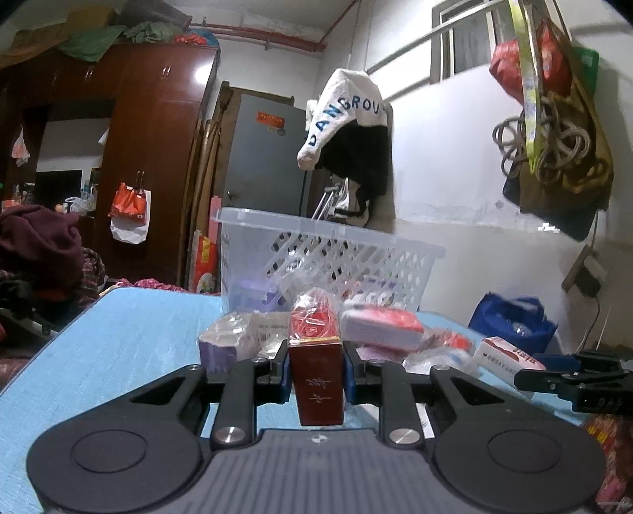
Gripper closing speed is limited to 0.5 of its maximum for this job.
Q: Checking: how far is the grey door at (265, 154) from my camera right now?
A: About 260.8 centimetres.
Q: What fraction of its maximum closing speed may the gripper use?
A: The gripper may close at up to 0.5 of its maximum speed.
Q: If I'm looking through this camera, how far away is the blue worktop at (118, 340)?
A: About 22.8 centimetres.
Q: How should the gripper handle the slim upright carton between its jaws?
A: Grip it gently by its sides so the thin carton isn't crushed.
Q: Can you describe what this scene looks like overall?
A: A black gripper faces a light blue surface holding a translucent plastic basket and a cluster of small packages. Behind it is a cluttered room with a tall brown wardrobe, a grey door and pale walls. Bags and a black and white garment hang up on the right.
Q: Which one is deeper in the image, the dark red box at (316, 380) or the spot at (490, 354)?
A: The spot at (490, 354).
